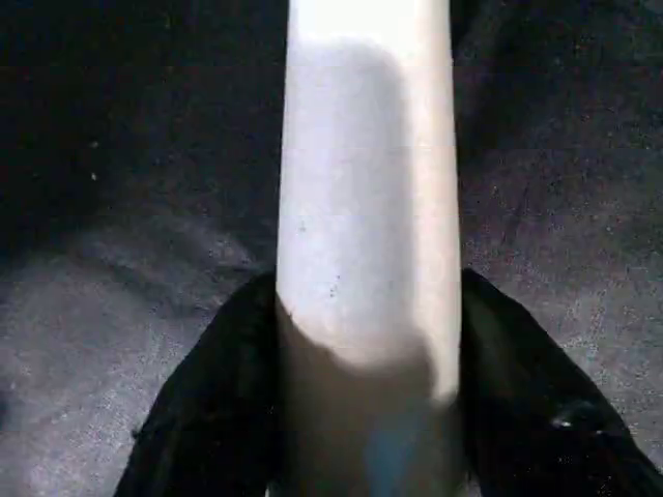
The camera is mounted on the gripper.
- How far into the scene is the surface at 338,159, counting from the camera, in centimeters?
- approx. 8.3 cm
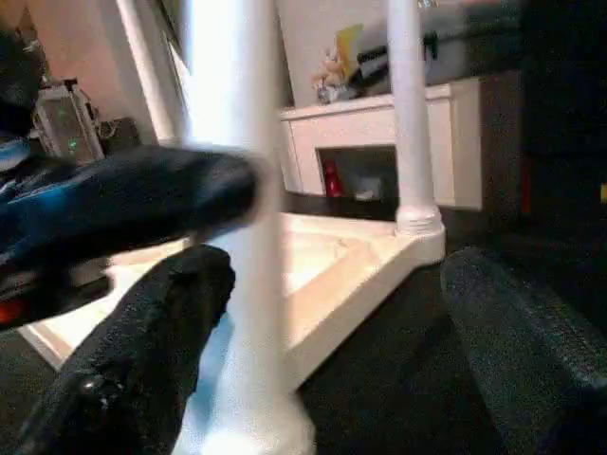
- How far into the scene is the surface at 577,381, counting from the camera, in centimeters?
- approx. 5.2 cm
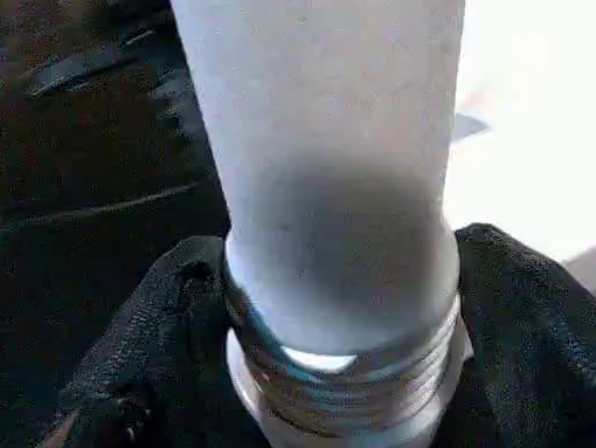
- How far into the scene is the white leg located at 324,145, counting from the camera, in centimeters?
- approx. 6.0 cm
